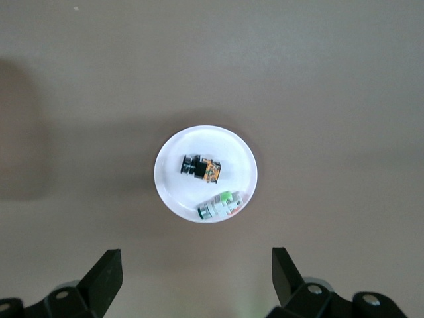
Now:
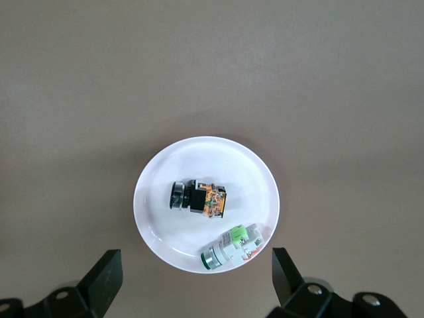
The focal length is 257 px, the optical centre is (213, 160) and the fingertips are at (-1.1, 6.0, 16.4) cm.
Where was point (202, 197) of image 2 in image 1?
[203, 168]
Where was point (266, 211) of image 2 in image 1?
[247, 183]
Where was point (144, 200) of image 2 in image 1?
[161, 165]
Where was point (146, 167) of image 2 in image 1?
[166, 142]
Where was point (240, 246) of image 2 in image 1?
[226, 204]
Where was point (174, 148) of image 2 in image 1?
[187, 131]
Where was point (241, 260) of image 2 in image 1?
[225, 214]
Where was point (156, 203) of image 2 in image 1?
[170, 168]
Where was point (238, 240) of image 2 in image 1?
[225, 200]
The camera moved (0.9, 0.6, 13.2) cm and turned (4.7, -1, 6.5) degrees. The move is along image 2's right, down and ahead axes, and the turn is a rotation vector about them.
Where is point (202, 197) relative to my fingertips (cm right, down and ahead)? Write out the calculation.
Same point in image 1: (203, 168)
Lens distortion: small
Corrected for the turn = (203, 168) rotated by (-4.7, 1, -6.5) degrees = (210, 190)
Parallax in x = 210 - 202 = 8 px, too small to triangulate
Estimated depth ≈ 30.7 cm
Right of the camera = (x - centre x) · depth / focal length = (202 - 213) · 30.7 / 257 = -1.3 cm
Down from the camera = (y - centre y) · depth / focal length = (197 - 160) · 30.7 / 257 = 4.4 cm
Offset = (right, down, depth) - fingertips = (-1.3, 4.4, 30.7) - (-1.1, 6.0, 16.4) = (-0.2, -1.6, 14.3) cm
Would closing now pinch that exact spot? no
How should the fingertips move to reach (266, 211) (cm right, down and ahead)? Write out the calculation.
Same point in image 1: (247, 183)
Lens distortion: small
Corrected for the turn = (247, 183) rotated by (-4.7, 1, -6.5) degrees = (256, 200)
Parallax in y = 200 - 211 = -11 px
Pixels from centre = 200 - 160 = 40 px
Depth = (focal length · move down - pixels from centre · move ahead) / parallax = (257 · 0.6 - 40 · 13.2) / (-11) = (154.2 - 528) / (-11) = -373.8 / (-11) = 34.0 cm
Right of the camera = (x - centre x) · depth / focal length = (266 - 213) · 34.0 / 257 = 7.0 cm
Down from the camera = (y - centre y) · depth / focal length = (211 - 160) · 34.0 / 257 = 6.7 cm
Offset = (right, down, depth) - fingertips = (7.0, 6.7, 34.0) - (-1.1, 6.0, 16.4) = (8.1, 0.7, 17.6) cm
Would closing now pinch that exact spot? no
